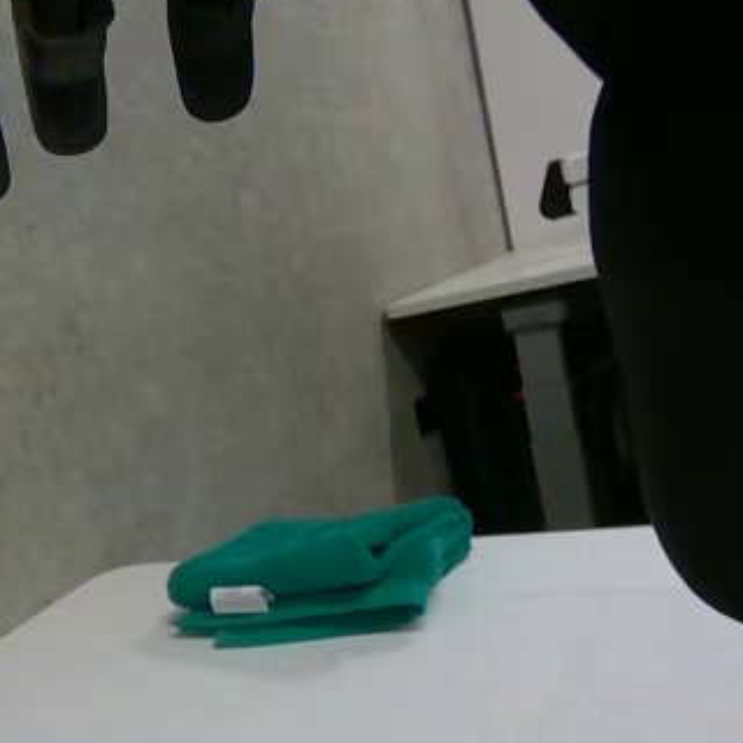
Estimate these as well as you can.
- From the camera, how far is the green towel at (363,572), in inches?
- Approx. 26 inches.
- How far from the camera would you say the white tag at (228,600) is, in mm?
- Approx. 711 millimeters.
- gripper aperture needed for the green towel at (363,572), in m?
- Approx. 0.09 meters.
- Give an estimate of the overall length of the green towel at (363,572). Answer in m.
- Approx. 0.24 meters.
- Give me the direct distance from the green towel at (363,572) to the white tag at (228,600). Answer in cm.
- Approx. 11 centimeters.
